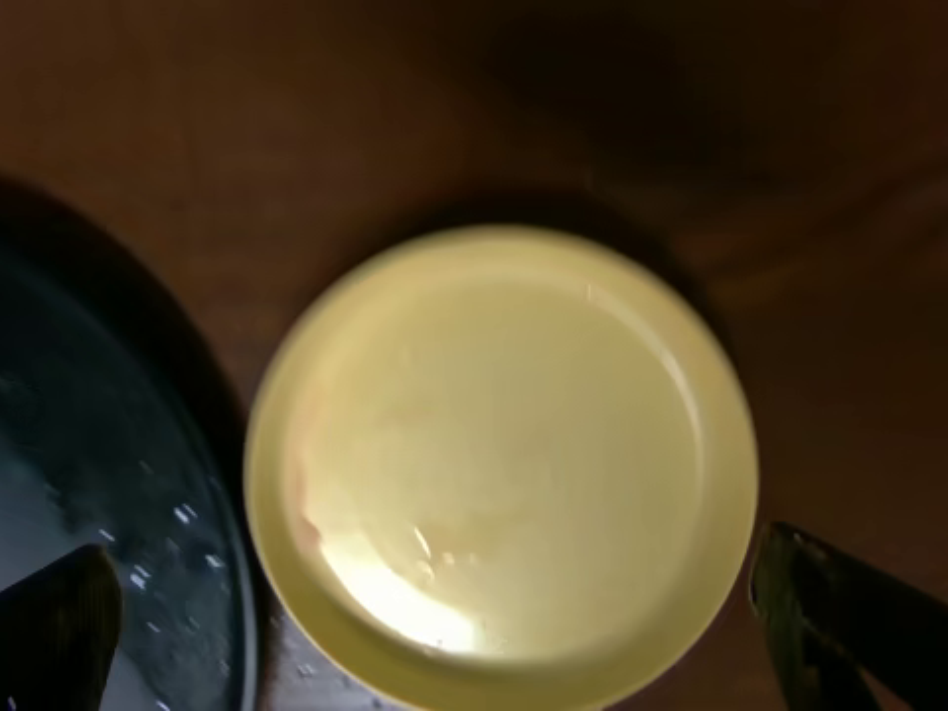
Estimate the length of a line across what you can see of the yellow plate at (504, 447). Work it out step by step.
Real size ≈ 19.0 cm
Edge pixels: (247, 468), (755, 468)
Apparent size = 755 − 247 = 508 px
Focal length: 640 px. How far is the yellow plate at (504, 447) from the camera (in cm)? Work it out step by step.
Depth = focal length × real size / apparent size = 640 × 19.0 / 508 = 23.9 cm
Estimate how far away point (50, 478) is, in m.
0.272
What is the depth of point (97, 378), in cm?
26.6
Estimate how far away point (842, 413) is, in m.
0.252
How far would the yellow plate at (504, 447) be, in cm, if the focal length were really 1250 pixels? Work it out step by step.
Depth = focal length × real size / apparent size = 1250 × 19.0 / 508 = 46.8 cm
